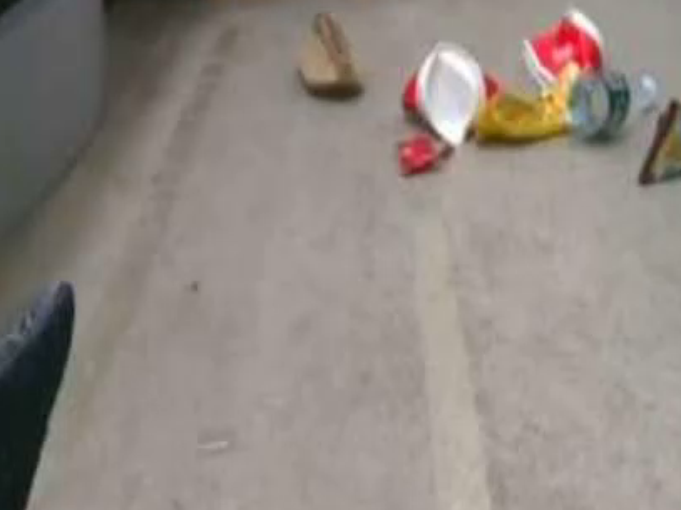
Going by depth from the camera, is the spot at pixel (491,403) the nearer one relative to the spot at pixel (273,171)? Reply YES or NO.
YES
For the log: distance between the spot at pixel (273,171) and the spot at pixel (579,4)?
73.5 cm
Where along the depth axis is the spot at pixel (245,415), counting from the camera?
69.9 cm
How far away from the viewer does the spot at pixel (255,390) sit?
72.3 cm
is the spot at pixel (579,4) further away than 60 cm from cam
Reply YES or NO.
YES
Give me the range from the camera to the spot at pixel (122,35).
158.3 cm
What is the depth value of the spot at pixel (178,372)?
75.2 cm
